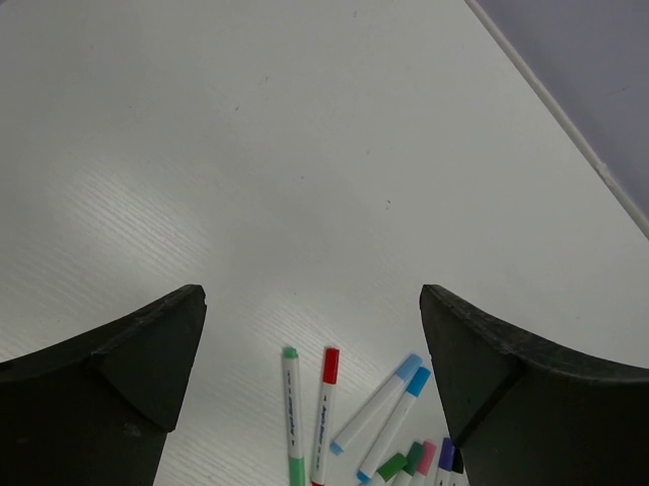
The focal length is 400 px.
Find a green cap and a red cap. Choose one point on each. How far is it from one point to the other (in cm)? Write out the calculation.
Green cap: at (398, 461), depth ≈ 38.1 cm
Red cap: at (330, 374), depth ≈ 35.6 cm
Gap in the image plane ≈ 11.4 cm
Depth gap = 38.1 - 35.6 = 2.5 cm
Straight-line distance = √(gap in the image plane² + depth gap²) = √(11.4² + 2.5²) = 11.7 cm
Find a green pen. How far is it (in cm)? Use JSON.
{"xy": [289, 356], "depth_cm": 34.2}
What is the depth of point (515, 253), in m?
0.474
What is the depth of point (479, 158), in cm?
45.9
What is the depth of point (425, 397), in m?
0.404
